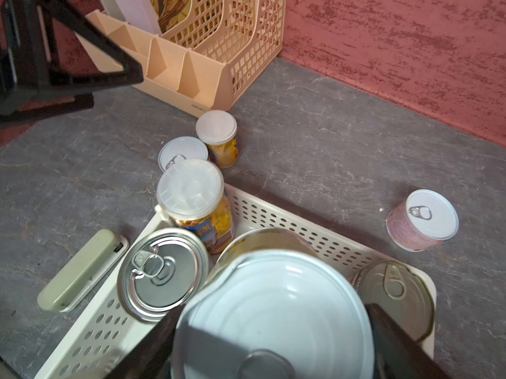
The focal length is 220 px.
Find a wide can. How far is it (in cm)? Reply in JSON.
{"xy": [270, 327], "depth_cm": 8.0}
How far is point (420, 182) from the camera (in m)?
0.427
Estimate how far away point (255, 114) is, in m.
0.486
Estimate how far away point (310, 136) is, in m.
0.466
